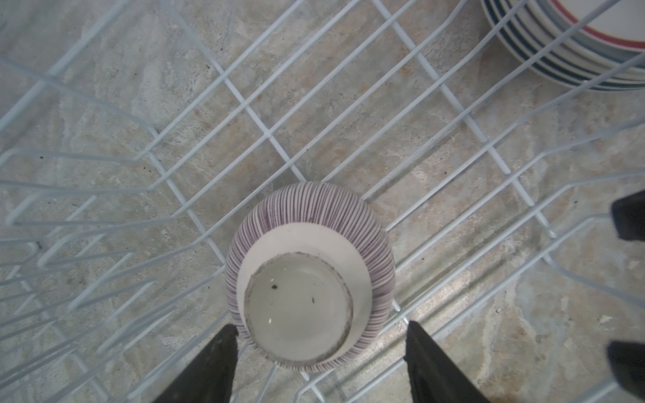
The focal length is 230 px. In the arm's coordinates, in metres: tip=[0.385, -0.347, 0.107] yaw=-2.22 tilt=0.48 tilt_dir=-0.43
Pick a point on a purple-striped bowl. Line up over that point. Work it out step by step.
Purple-striped bowl: pixel (310, 261)
Going straight down, the gripper lands at: (316, 328)
Gap right in the picture ~ -0.003 m
Gap up in the picture ~ 0.028 m
Picture right, in the arm's axes = (cos(yaw), sin(yaw)) = (cos(-2.22), sin(-2.22)) = (-0.605, -0.797)
Picture up, in the arm's axes = (-sin(yaw), cos(yaw)) = (0.797, -0.605)
Move = gap right * picture right + gap up * picture up = -0.003 * (-0.605, -0.797) + 0.028 * (0.797, -0.605) = (0.024, -0.015) m
Goal = tip + move = (0.385, -0.347) + (0.024, -0.015) = (0.409, -0.362) m
Distance to move = sqrt(0.024**2 + (-0.015)**2) = 0.028 m
Lined up already (within 0.02 m)? 0.028 >= 0.02, so no
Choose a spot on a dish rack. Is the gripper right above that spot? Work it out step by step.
Dish rack: pixel (99, 301)
Going straight down, the gripper lands at: (316, 328)
Gap right in the picture ~ -0.207 m
Gap up in the picture ~ -0.029 m (measured in the arm's xy plane; from this camera angle, the point appears above the landing spot)
Picture right, in the arm's axes = (cos(yaw), sin(yaw)) = (cos(-2.22), sin(-2.22)) = (-0.605, -0.797)
Picture up, in the arm's axes = (-sin(yaw), cos(yaw)) = (0.797, -0.605)
Move = gap right * picture right + gap up * picture up = -0.207 * (-0.605, -0.797) + (-0.029) * (0.797, -0.605) = (0.102, 0.183) m
Goal = tip + move = (0.385, -0.347) + (0.102, 0.183) = (0.487, -0.164) m
Distance to move = sqrt(0.102**2 + 0.183**2) = 0.210 m
Lined up (within 0.02 m)? 0.210 >= 0.02, so no
